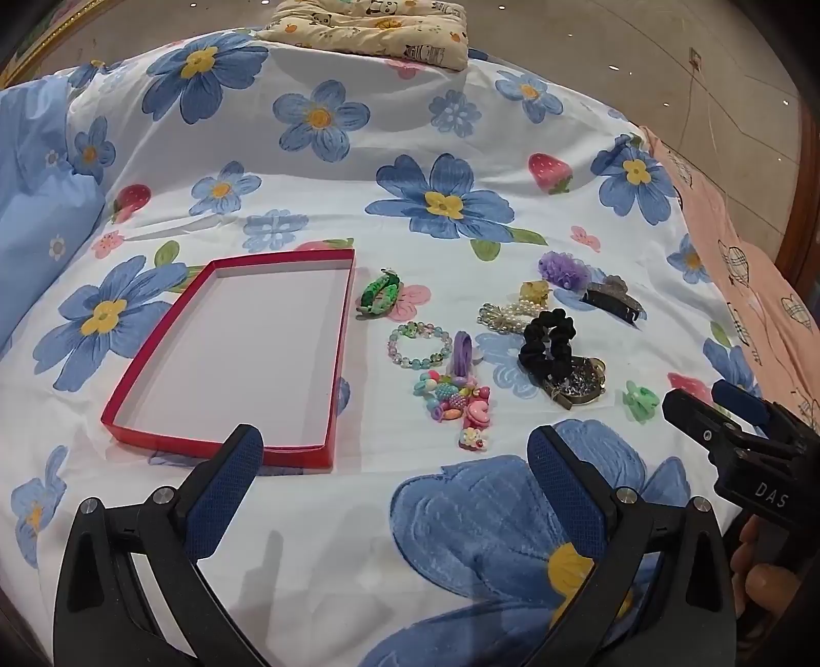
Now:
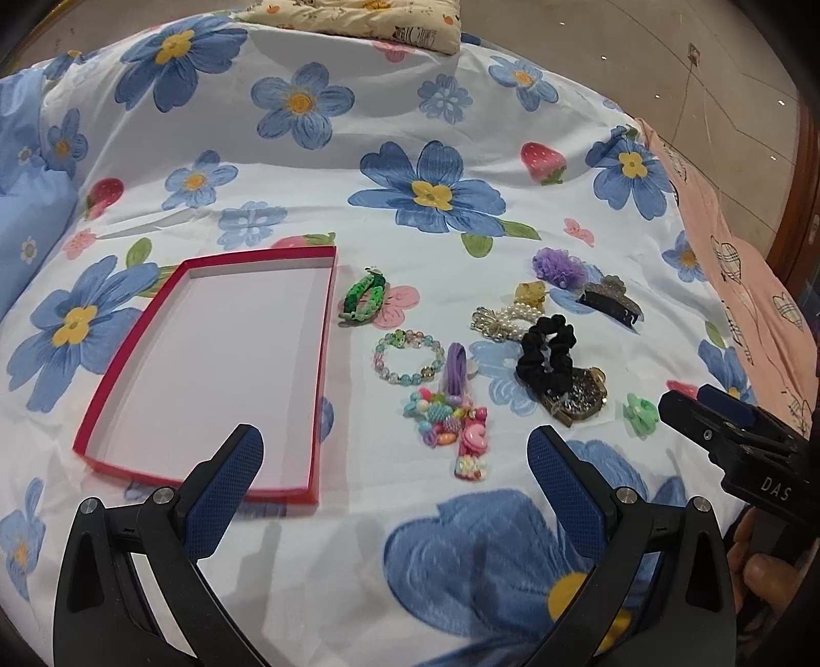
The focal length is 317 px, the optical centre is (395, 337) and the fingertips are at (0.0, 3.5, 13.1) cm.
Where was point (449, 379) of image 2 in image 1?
[455, 363]
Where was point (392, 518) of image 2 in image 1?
[400, 477]
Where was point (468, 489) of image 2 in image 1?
[471, 457]
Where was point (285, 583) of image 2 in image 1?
[298, 537]
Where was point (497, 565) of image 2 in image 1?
[497, 526]
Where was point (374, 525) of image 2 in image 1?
[383, 481]
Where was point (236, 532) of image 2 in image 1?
[256, 490]
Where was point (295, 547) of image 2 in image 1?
[310, 504]
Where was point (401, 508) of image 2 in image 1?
[408, 471]
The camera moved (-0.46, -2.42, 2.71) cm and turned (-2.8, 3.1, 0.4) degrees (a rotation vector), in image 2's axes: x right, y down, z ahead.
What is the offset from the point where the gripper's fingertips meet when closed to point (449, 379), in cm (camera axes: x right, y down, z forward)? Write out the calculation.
Same point in image 1: (455, 363)
Lens distortion: small
Without the rotation = (455, 363) rotated by (2.8, -3.1, -0.4) degrees = (437, 347)
Parallax in y = 347 - 379 = -32 px
Pixels from centre = 347 - 337 = 10 px
Depth = (focal length * move down - pixels from centre * move ahead) / parallax = (317 * (-2.42) - 10 * 2.71) / (-32) = (-767.14 - 27.1) / (-32) = -794.24 / (-32) = 24.8 cm
Right of the camera = (x - centre x) * depth / focal length = (449 - 395) * 24.8 / 317 = 4.2 cm
Down from the camera = (y - centre y) * depth / focal length = (379 - 337) * 24.8 / 317 = 3.3 cm
From the fingertips = (right, down, depth) - fingertips = (4.2, 3.3, 24.8) - (0.0, 3.5, 13.1) = (4.2, -0.2, 11.7) cm
Between the fingers? no
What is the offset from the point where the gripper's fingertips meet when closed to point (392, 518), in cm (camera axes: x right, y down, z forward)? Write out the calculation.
Same point in image 1: (400, 477)
Lens distortion: too large to triangulate
Depth by eye ≈ 14.9 cm
Right of the camera ≈ -0.1 cm
Down from the camera ≈ 9.6 cm
From the fingertips = (right, down, depth) - fingertips = (-0.1, 9.6, 14.9) - (0.0, 3.5, 13.1) = (-0.1, 6.1, 1.8) cm
Between the fingers? no
